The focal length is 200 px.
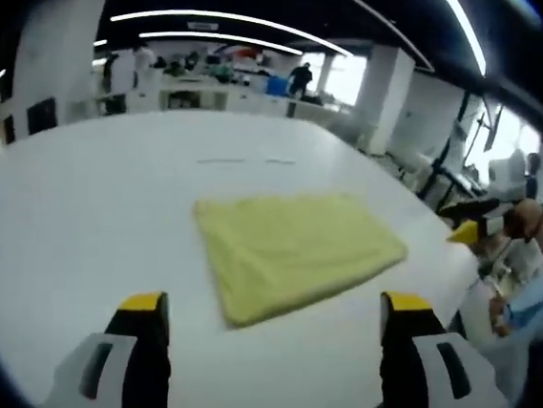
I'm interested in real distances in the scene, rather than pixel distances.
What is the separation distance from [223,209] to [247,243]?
8.3 centimetres

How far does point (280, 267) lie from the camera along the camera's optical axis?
26.9 cm

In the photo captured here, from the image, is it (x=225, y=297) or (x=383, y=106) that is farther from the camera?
(x=383, y=106)

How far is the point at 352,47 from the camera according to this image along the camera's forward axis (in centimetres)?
397.8

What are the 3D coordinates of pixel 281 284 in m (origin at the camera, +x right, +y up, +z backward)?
(0.012, -0.103, -0.246)

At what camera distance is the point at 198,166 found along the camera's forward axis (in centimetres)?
45.0

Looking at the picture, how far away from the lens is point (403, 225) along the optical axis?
1.443 feet

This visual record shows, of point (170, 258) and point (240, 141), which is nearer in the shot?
point (170, 258)

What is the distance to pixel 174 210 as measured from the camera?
31.4 cm

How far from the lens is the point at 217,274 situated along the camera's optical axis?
23.8 cm

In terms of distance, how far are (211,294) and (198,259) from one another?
5.6cm

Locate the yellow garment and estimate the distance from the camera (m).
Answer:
(294, 252), 0.296 m

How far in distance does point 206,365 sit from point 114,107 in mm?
3150

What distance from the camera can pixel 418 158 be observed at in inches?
71.29

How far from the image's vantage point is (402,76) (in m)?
2.992

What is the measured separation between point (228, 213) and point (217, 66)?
19.496 feet

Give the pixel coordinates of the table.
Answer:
[84,195]

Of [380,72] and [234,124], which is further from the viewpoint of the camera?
[380,72]

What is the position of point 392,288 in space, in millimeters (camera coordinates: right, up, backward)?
(199, -136, -269)
